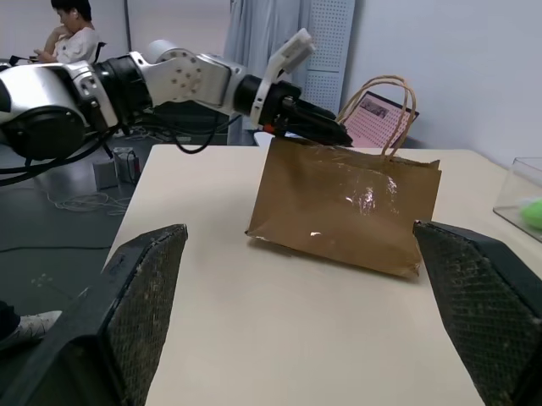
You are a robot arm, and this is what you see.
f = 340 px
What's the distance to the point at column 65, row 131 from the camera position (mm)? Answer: Approx. 291 mm
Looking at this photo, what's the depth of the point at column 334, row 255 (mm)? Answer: Approx. 362 mm
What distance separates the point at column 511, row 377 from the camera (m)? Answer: Approx. 0.063 m
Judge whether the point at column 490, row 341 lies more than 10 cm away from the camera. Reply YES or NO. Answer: NO
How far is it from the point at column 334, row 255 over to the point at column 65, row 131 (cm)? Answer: Approx. 28.6 cm
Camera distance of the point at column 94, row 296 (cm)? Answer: Approx. 6.1 cm
